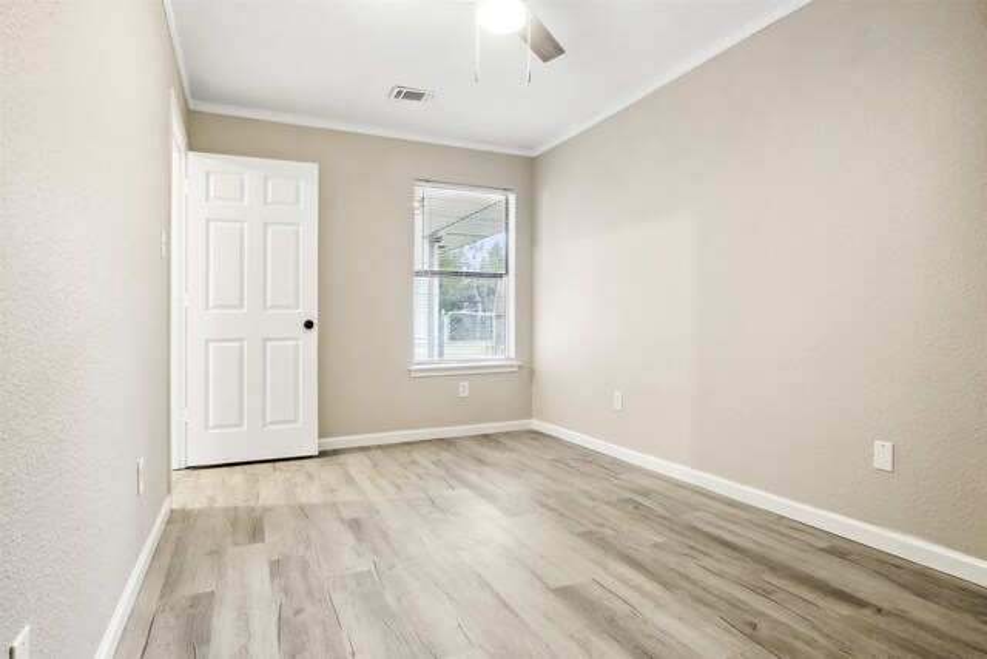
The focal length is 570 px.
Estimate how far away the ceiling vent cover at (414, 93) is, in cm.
368.0
